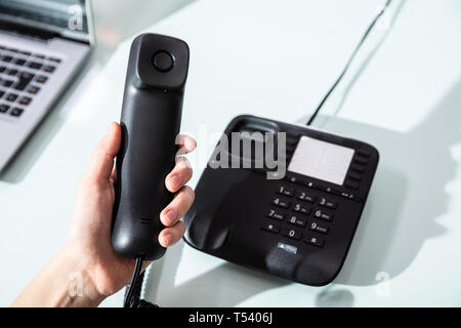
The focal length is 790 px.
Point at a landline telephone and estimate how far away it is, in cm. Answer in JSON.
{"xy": [285, 205], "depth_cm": 76.2}
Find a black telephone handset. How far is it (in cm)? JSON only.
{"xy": [147, 142], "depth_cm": 70.4}
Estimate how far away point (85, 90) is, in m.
0.91
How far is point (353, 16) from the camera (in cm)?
99.0
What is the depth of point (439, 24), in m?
0.97
